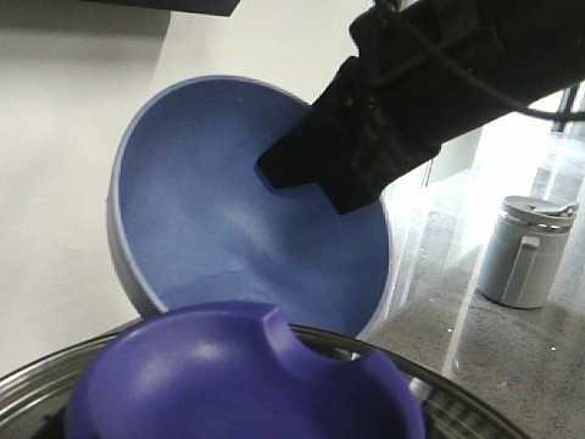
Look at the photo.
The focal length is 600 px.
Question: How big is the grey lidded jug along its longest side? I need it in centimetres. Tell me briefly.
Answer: Probably 14.3 centimeters.

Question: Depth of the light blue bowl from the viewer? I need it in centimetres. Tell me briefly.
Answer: That's 34.0 centimeters.

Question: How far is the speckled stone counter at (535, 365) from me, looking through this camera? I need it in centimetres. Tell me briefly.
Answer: It's roughly 63.6 centimeters from the lens.

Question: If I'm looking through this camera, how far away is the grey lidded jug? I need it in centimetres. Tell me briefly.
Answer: Looks like 72.4 centimeters.

